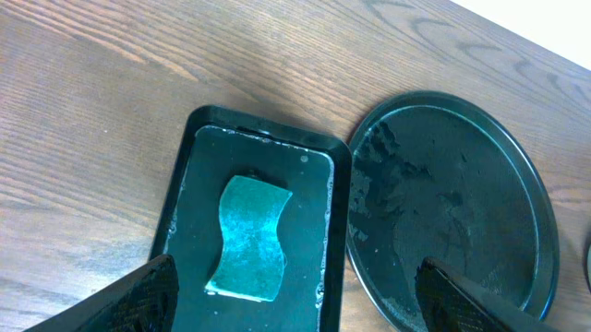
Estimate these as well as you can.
To be in line with the round black tray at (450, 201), the fingertips should slide 0.216 m right.
Relative to the end effector, the green sponge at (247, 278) falls on the left.
